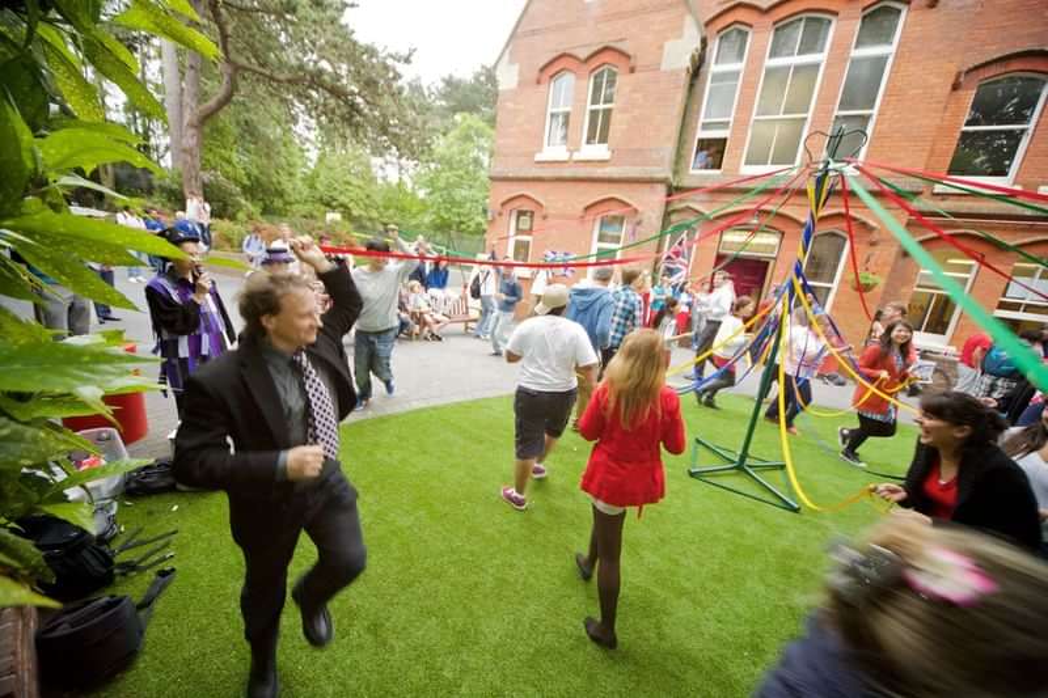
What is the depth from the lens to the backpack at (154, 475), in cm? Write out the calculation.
Edge pixels: (124, 493), (177, 482)
Actual size across the view: about 37.8 cm
Apparent size = sqrt((177 - 124)^2 + (493 - 482)^2) = 54 px
Focal length: about 420 px
Depth = focal length * actual size / apparent size = 420 * 37.8 / 54 = 294.0 cm
